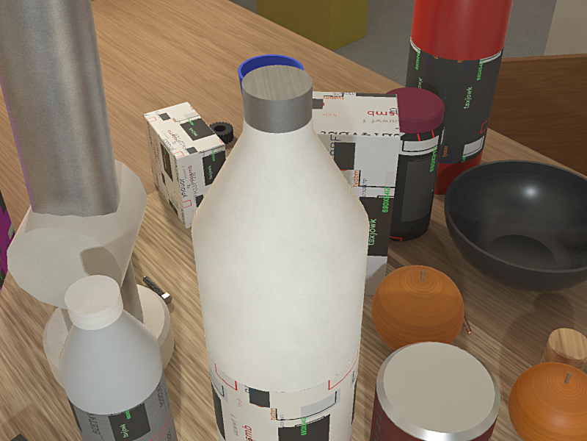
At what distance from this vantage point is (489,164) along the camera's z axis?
26.87 inches

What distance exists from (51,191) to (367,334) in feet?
0.947

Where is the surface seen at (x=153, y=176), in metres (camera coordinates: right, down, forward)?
(-0.149, -0.047, 0.754)

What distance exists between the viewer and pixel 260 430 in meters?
0.392

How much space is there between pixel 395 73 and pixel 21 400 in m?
2.498

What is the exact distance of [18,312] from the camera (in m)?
0.619

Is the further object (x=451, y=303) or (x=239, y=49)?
(x=239, y=49)

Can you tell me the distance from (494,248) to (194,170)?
0.294 metres

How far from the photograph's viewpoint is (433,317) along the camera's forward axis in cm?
53.6

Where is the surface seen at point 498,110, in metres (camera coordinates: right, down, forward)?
(0.430, -0.230, 1.482)

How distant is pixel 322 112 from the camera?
0.549 m

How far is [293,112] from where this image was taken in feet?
0.963

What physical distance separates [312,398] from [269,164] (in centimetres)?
13.9

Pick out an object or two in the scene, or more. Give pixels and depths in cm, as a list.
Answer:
- bottle (281, 273): 31.5 cm
- box (183, 156): 65.0 cm
- bolt (158, 289): 62.9 cm
- bowl (521, 223): 69.4 cm

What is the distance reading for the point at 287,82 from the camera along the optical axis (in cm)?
29.9

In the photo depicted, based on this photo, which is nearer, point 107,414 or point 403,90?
point 107,414

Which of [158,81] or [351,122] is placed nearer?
[351,122]

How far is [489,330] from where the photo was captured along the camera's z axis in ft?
1.970
